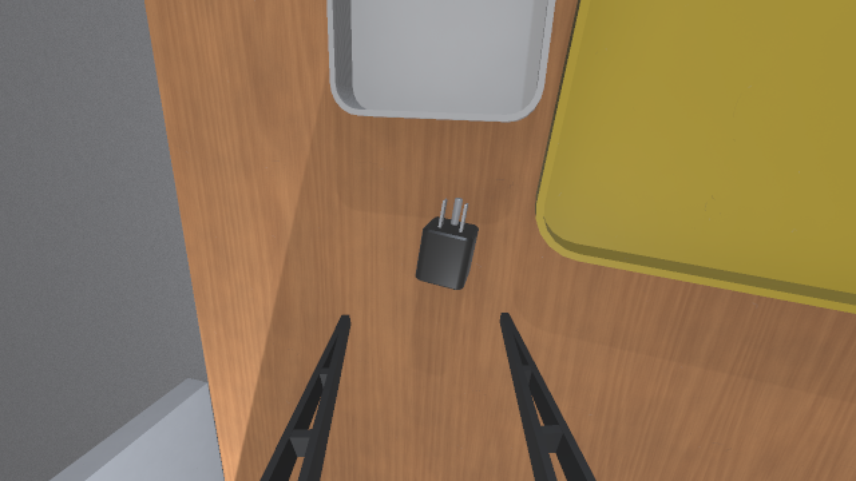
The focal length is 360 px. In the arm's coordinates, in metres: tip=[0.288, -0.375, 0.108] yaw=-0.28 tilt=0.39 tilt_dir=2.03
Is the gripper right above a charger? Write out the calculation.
Charger: at (447, 249)
Spot straight below the gripper: (452, 266)
Error right in the picture ≈ -0.003 m
Error up in the picture ≈ 0.011 m
Picture right, in the arm's axes = (cos(yaw), sin(yaw)) = (cos(-0.28), sin(-0.28)) = (0.961, -0.276)
Picture up, in the arm's axes = (-sin(yaw), cos(yaw)) = (0.276, 0.961)
Move = error right × picture right + error up × picture up = -0.003 × (0.961, -0.276) + 0.011 × (0.276, 0.961) = (0.000, 0.011) m
New position = tip + move = (0.288, -0.375) + (0.000, 0.011) = (0.288, -0.364) m
Length of the move = √(0.000² + 0.011²) = 0.011 m
Lined up (within 0.02 m)? 0.011 < 0.02, so yes
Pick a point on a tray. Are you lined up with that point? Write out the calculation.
Tray: at (709, 144)
Spot straight below the gripper: (452, 266)
Error right in the picture ≈ 0.127 m
Error up in the picture ≈ 0.067 m
Picture right, in the arm's axes = (cos(yaw), sin(yaw)) = (cos(-0.28), sin(-0.28)) = (0.961, -0.276)
Picture up, in the arm's axes = (-sin(yaw), cos(yaw)) = (0.276, 0.961)
Move = error right × picture right + error up × picture up = 0.127 × (0.961, -0.276) + 0.067 × (0.276, 0.961) = (0.141, 0.029) m
New position = tip + move = (0.288, -0.375) + (0.141, 0.029) = (0.429, -0.346) m
Length of the move = √(0.141² + 0.029²) = 0.144 m
Lined up (within 0.02 m)? 0.144 ≥ 0.02, so no
